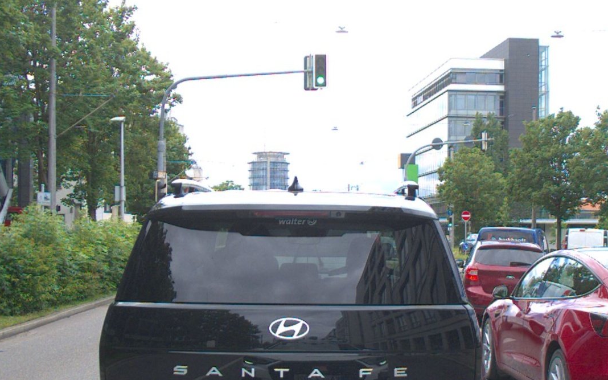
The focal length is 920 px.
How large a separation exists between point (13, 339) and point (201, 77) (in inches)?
565

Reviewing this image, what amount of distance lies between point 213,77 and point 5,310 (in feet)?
42.5

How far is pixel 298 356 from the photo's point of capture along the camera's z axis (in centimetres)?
366

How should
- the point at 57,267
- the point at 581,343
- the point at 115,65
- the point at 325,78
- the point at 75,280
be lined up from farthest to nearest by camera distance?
the point at 115,65
the point at 325,78
the point at 75,280
the point at 57,267
the point at 581,343

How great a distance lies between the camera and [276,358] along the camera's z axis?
3673mm

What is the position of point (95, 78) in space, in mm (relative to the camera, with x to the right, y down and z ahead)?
(-9296, -4716, 41625)

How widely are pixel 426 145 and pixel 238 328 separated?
43484 mm

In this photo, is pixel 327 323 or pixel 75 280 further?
pixel 75 280

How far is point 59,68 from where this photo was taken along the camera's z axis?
4309 centimetres

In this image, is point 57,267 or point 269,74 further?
point 269,74

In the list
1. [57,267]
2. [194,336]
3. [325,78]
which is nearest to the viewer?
[194,336]

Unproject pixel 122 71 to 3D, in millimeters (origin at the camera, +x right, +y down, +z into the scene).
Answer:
(-9222, -5700, 47166)

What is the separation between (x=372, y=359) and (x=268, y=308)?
18.2 inches

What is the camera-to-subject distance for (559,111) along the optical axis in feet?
218

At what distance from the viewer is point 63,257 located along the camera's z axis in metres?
18.5

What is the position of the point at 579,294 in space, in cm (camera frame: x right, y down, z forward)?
(238, 86, 783)

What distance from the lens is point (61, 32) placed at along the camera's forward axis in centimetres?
4202

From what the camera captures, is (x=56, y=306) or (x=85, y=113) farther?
(x=85, y=113)

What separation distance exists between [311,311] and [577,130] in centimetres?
6360

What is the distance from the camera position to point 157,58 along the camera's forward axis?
56018 mm

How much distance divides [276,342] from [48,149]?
40.4 metres

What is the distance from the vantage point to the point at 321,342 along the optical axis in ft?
12.1

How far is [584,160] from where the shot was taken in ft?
189
